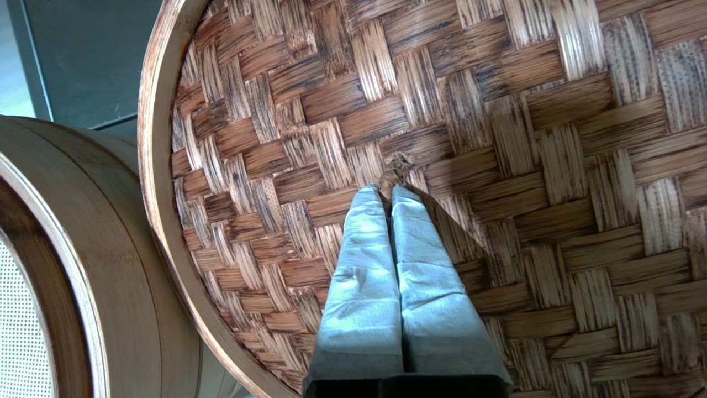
the surface at (595, 371) vs the surface at (682, 21) farther ... The surface at (595, 371)
distance camera to the surface at (569, 92) ... 4.7 inches
the surface at (248, 111) to the surface at (595, 371) dist ... 6.7 inches
the surface at (174, 112) depth ... 6.3 inches
direct distance the surface at (174, 112)–the surface at (214, 29) ... 1.6 inches
depth to the surface at (291, 112) ... 5.7 inches
range to the surface at (214, 29) ... 5.8 inches
